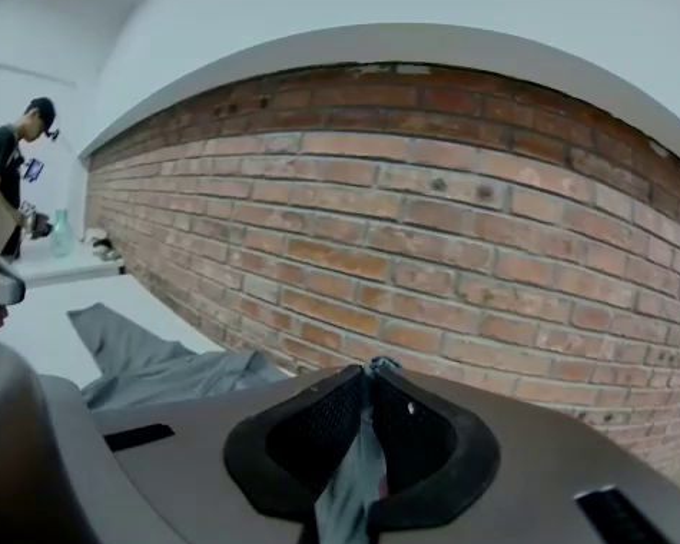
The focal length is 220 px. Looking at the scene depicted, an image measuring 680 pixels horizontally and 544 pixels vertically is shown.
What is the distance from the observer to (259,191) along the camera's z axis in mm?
495

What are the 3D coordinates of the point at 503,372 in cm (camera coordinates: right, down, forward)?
(31.8, 20.7, 33.7)

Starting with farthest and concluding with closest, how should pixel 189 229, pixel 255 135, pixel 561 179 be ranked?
pixel 189 229, pixel 255 135, pixel 561 179

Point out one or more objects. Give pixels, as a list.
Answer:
- person (5, 169)

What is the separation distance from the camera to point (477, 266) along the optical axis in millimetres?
340

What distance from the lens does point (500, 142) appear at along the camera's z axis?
0.29 m

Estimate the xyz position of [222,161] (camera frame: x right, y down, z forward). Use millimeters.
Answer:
(-335, -304, 535)

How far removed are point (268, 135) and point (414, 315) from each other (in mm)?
533

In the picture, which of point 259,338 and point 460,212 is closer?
point 460,212

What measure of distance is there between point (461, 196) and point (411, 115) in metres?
0.19

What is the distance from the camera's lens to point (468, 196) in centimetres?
33.0

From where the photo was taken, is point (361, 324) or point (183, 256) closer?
point (361, 324)

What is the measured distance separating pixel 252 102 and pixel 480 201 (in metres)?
0.61

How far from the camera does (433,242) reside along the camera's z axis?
0.37m

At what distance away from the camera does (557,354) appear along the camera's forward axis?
0.949 feet

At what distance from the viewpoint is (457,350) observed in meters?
0.37

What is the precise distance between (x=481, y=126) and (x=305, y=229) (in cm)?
40.8

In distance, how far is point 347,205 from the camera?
41.8cm
